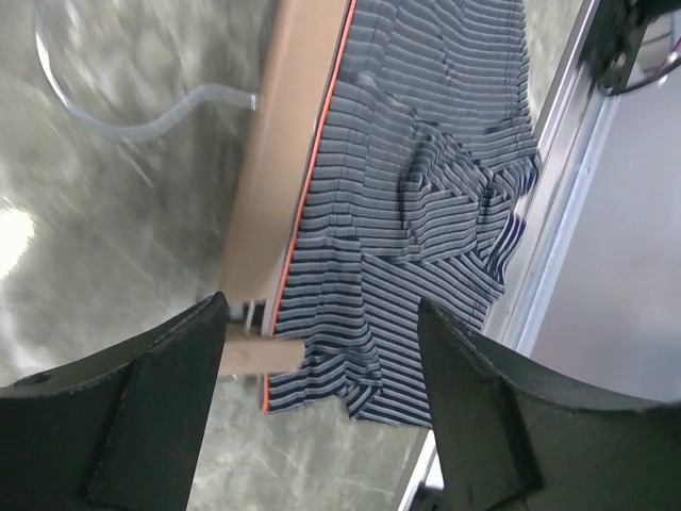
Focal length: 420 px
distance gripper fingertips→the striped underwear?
~18.4 cm
